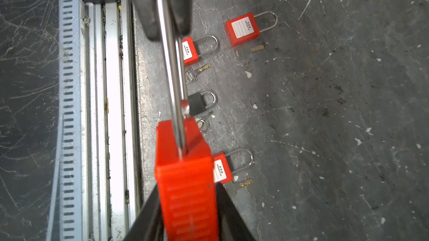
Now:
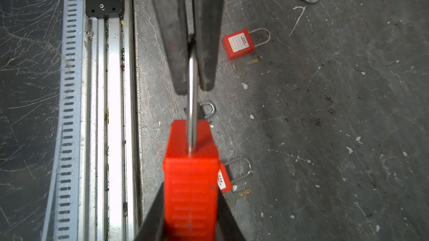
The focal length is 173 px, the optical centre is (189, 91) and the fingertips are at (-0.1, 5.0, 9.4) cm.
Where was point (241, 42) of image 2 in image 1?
[246, 26]
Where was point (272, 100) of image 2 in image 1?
[277, 89]
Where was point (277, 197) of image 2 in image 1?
[279, 188]
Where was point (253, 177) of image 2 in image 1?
[254, 168]
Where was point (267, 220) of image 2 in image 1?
[268, 210]
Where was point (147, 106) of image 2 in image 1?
[147, 95]
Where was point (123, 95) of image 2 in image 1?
[122, 84]
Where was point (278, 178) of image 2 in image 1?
[281, 169]
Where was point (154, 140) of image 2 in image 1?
[154, 130]
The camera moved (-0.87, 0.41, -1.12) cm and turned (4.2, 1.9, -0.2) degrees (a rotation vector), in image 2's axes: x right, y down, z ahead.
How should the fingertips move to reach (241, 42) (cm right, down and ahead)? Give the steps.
Same point in image 1: (246, 26)
Lens distortion: small
Corrected for the turn = (246, 26) rotated by (-4.2, -1.9, 0.2) degrees = (239, 41)
Disparity in x = 239 - 241 = -2 px, too small to triangulate
Depth ≈ 30.3 cm
Right of the camera ≈ 9.2 cm
Down from the camera ≈ -8.2 cm
From the fingertips = (right, down, depth) - fingertips = (9.2, -8.2, 30.3) - (-0.1, 5.0, 9.4) = (9.3, -13.2, 20.9) cm
Is that point where the fingertips would close? no
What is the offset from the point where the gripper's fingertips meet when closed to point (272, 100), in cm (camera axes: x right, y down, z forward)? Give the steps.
Same point in image 1: (277, 89)
Lens distortion: small
Corrected for the turn = (277, 89) rotated by (-4.2, -1.9, 0.2) degrees = (270, 102)
Disparity in x = 270 - 272 = -2 px, too small to triangulate
Depth ≈ 30.4 cm
Right of the camera = (x - centre x) × depth / focal length = (272 - 189) × 30.4 / 173 = 14.6 cm
Down from the camera = (y - centre y) × depth / focal length = (100 - 91) × 30.4 / 173 = 1.6 cm
From the fingertips = (right, down, depth) - fingertips = (14.6, 1.6, 30.4) - (-0.1, 5.0, 9.4) = (14.7, -3.4, 21.0) cm
Is that point where the fingertips would close? no
